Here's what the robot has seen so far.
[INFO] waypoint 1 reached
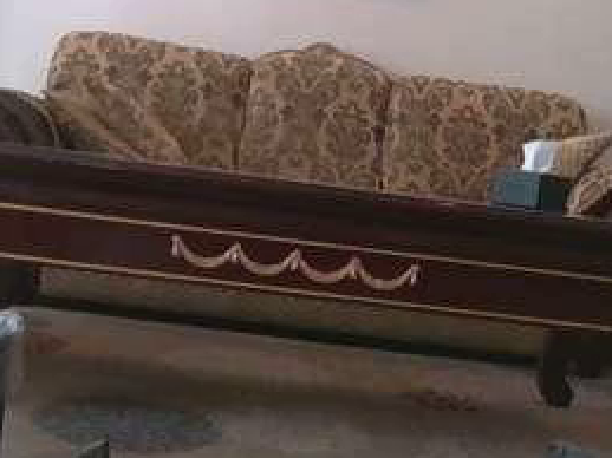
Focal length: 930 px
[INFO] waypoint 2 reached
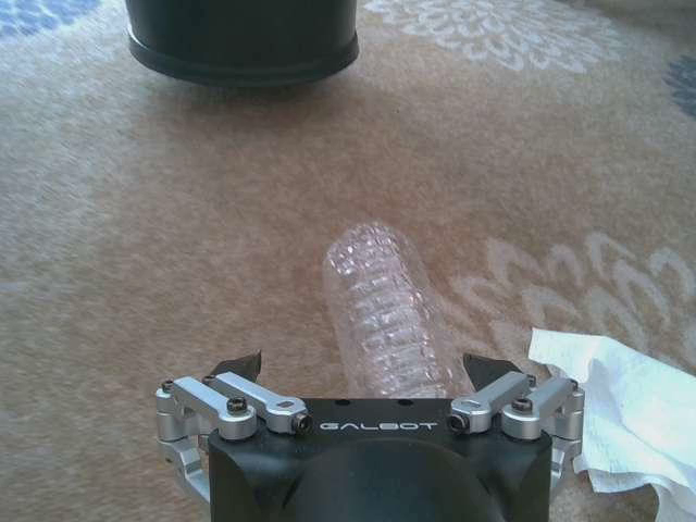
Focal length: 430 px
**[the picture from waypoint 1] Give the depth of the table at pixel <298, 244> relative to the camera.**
1.65 meters.

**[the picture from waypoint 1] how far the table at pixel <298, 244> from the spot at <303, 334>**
1.23 meters.

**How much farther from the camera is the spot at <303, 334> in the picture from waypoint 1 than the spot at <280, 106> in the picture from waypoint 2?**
2.42 meters.

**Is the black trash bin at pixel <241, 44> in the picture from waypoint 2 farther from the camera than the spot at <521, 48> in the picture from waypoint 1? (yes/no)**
No.

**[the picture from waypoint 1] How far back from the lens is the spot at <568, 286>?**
1.68 meters.

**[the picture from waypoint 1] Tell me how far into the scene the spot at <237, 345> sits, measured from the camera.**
2.62 meters.

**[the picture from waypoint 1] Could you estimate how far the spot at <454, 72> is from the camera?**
3.71 meters.

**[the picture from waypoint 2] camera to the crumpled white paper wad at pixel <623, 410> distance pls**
0.24 meters.

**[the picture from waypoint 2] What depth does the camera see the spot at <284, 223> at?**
0.33 meters.

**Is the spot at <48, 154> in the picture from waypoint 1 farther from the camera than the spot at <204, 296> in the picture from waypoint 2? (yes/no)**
Yes.

